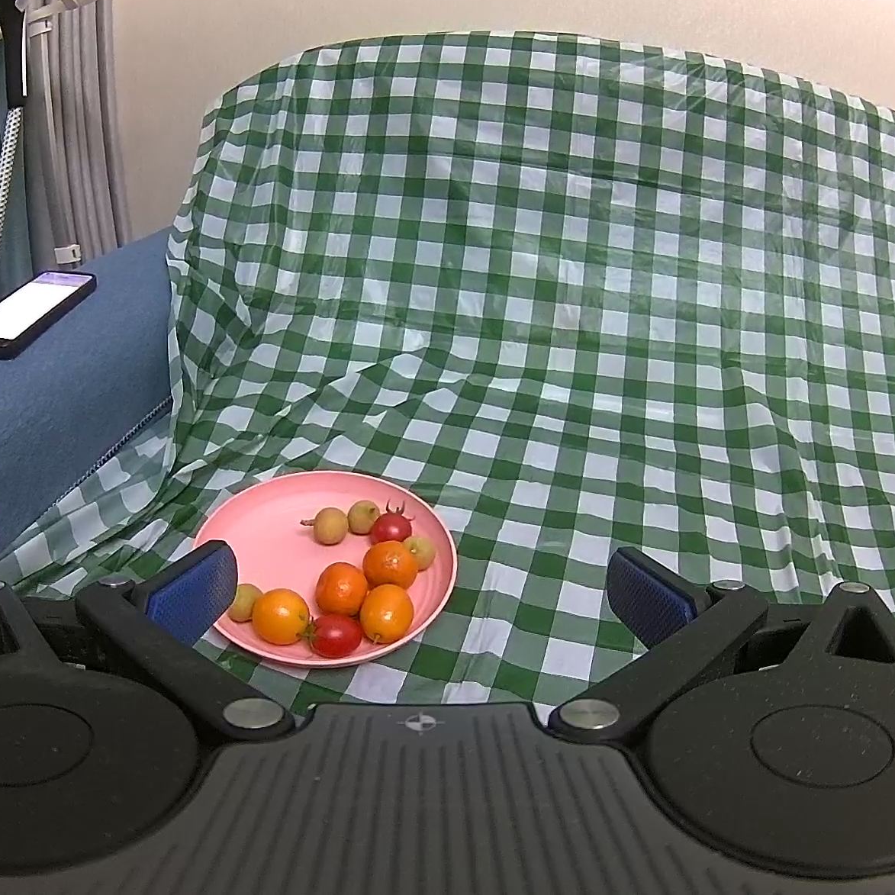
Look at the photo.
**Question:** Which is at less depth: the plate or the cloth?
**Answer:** plate

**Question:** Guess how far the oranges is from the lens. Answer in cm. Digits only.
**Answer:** 37.0

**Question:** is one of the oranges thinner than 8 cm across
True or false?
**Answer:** true

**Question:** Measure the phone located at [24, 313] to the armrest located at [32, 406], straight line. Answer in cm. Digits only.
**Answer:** 10.7

